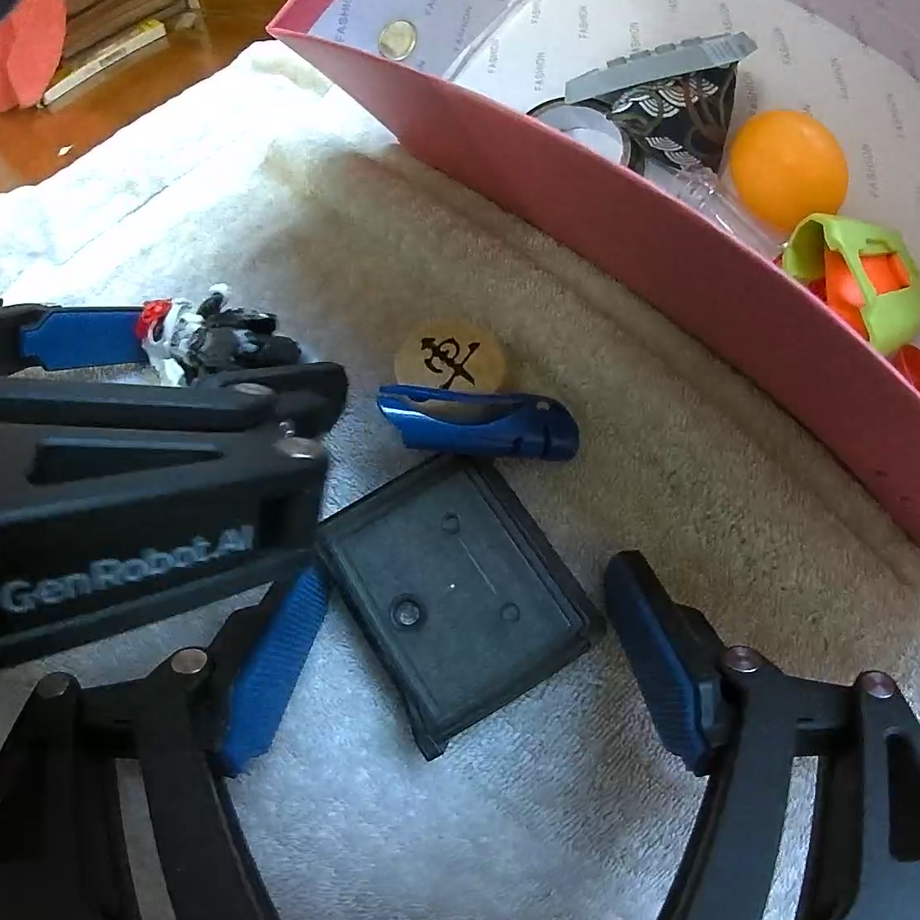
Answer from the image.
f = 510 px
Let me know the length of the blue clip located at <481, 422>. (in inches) I'd guess 1.9 inches.
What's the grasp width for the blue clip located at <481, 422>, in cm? I'd put it at 1.6 centimetres.
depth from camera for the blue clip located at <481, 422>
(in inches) Roughly 4.6 inches from the viewpoint.
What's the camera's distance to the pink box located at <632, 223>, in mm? 91 millimetres from the camera.
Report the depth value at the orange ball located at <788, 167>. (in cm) It's roughly 10.8 centimetres from the lens.
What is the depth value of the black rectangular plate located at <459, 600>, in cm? It's about 11.0 centimetres away.
